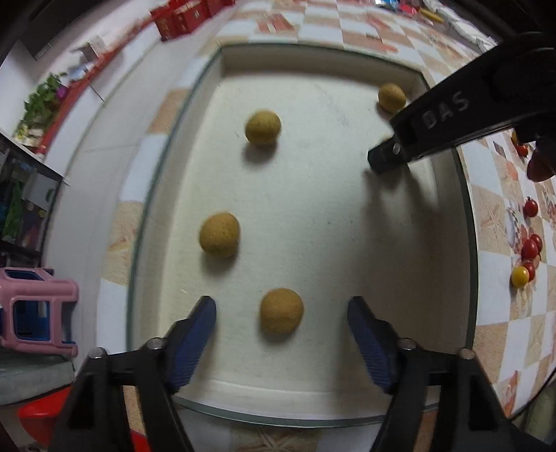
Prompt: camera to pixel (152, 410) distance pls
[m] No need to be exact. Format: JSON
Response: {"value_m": 0.04}

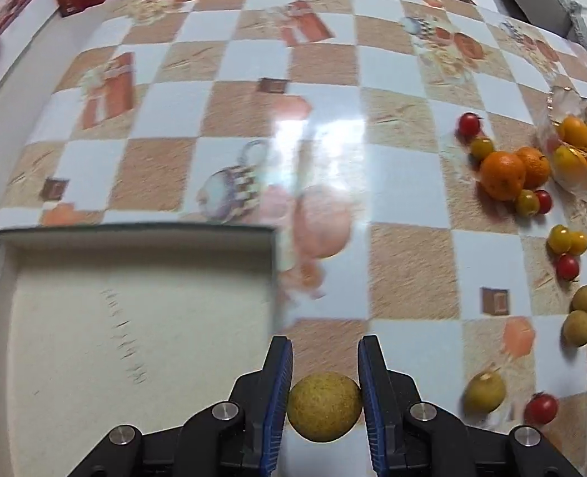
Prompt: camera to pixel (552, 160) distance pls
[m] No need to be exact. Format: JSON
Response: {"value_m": 0.23}

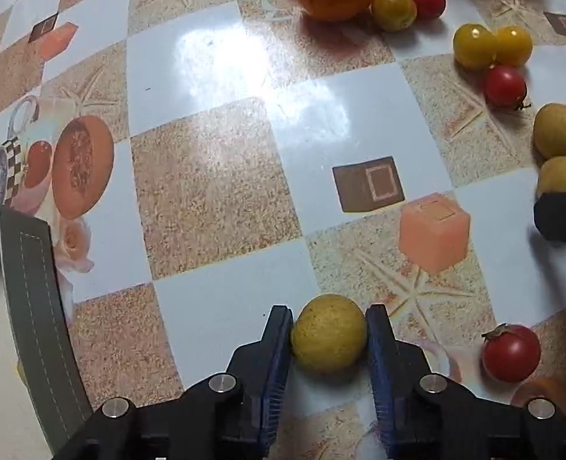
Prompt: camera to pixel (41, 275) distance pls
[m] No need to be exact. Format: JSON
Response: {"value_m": 0.13}

